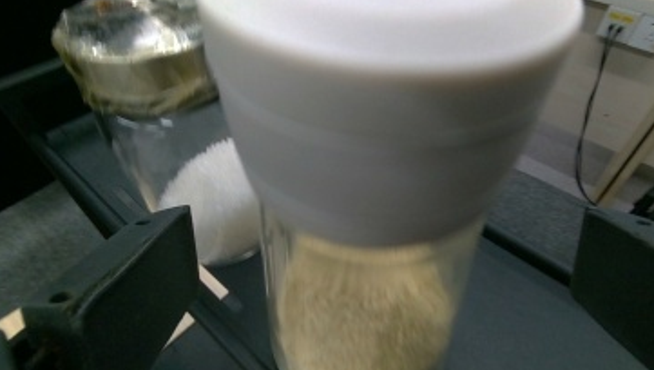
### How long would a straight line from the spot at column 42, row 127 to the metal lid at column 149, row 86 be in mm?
187 mm.

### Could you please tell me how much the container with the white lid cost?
Sorry, the photo can't show its price.

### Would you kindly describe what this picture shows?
A clear container of beige granules with a large pale lid stands between two black gripper fingers, with a jar of white granules behind it on a dark surface and a cable plugged into a wall socket in the background.

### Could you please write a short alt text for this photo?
Close-up of two clear containers with granular contents on a dark surface, seen between black gripper fingers.

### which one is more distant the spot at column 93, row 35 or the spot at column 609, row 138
The spot at column 609, row 138.

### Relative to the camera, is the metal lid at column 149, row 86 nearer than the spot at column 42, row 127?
Yep.

